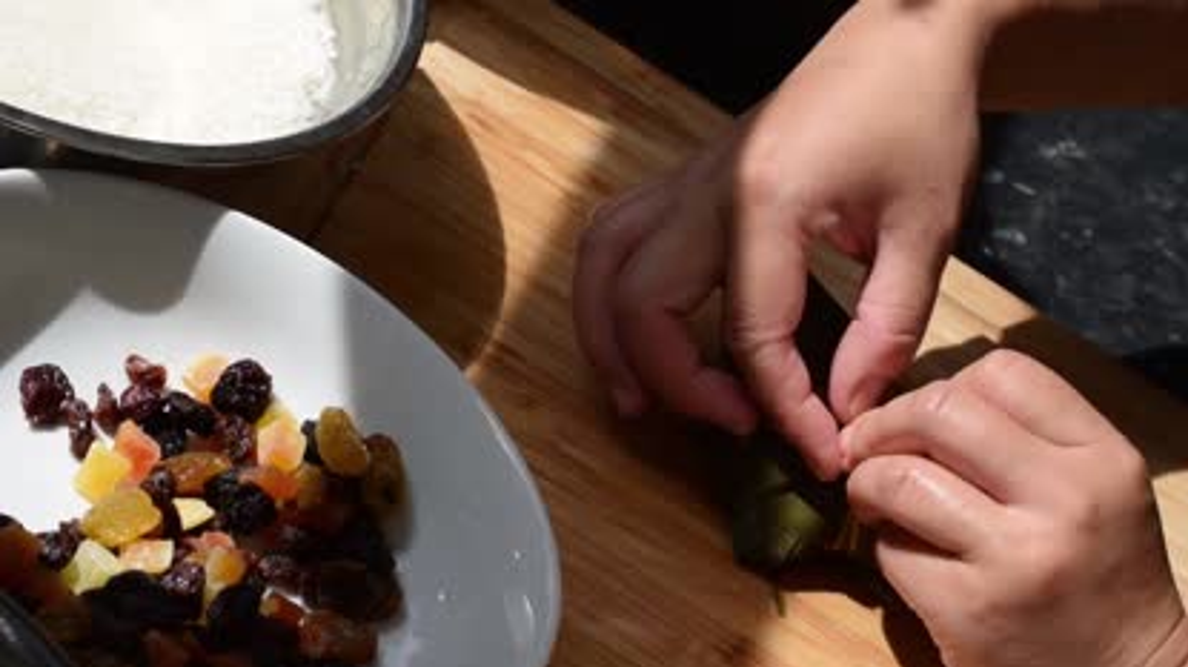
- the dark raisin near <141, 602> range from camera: 77 cm
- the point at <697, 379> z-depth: 85 cm
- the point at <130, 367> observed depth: 83 cm
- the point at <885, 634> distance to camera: 85 cm
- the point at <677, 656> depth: 82 cm
